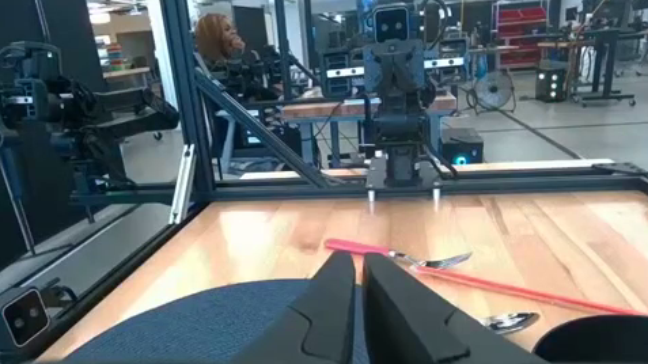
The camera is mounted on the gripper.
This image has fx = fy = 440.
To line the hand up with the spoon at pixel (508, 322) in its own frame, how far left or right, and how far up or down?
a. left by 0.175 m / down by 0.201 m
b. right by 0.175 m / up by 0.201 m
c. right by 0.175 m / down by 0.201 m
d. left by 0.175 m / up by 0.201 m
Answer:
c
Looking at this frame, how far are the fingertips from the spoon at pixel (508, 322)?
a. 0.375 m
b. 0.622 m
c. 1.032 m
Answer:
a
